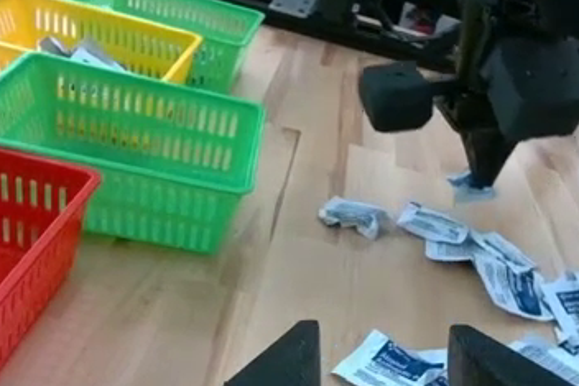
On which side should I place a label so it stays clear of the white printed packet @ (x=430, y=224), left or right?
left
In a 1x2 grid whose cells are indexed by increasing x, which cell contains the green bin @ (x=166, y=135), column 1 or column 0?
column 0
